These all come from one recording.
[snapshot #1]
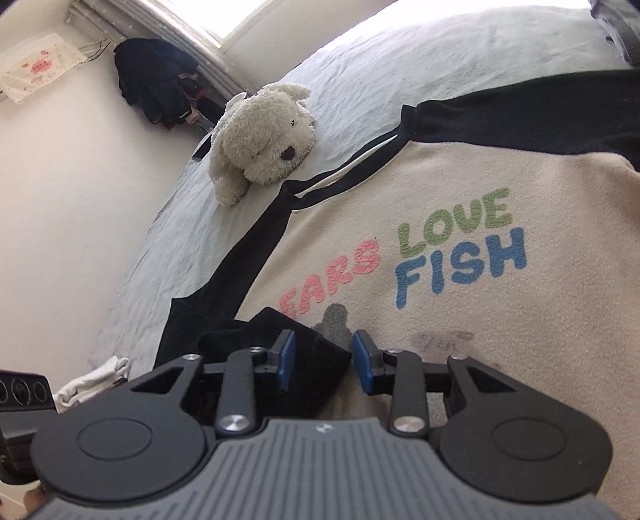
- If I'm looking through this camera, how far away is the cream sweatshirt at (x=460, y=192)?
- 172 mm
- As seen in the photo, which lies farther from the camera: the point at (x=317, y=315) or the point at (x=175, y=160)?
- The point at (x=175, y=160)
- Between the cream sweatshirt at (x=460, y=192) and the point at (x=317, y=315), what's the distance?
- 124 mm
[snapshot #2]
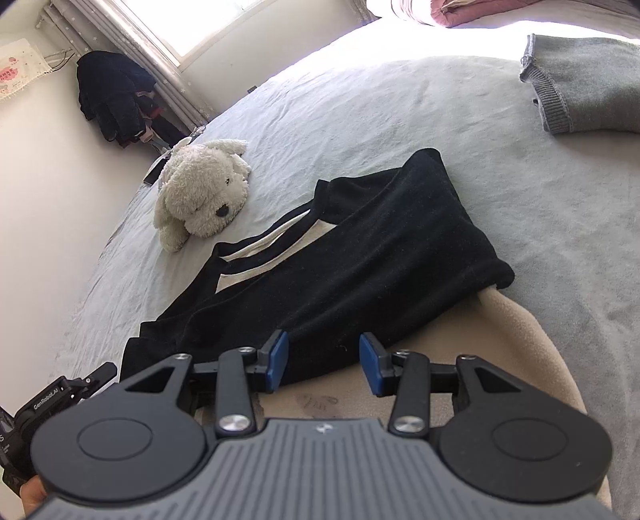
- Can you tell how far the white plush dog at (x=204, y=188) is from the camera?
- 384 mm
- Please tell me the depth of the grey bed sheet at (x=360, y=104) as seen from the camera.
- 431 mm
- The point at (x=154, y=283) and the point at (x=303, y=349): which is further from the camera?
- The point at (x=154, y=283)
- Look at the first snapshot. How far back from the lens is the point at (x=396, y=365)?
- 88 mm
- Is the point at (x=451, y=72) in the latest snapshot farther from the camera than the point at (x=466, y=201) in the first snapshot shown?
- Yes
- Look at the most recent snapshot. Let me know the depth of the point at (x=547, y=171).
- 181 mm
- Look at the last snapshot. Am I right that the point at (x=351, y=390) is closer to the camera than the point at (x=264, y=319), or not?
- Yes
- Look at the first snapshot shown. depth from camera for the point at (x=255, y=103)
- 340 mm
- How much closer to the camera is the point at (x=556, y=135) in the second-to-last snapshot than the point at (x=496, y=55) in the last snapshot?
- 185 mm
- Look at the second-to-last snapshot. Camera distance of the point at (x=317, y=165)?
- 341 mm
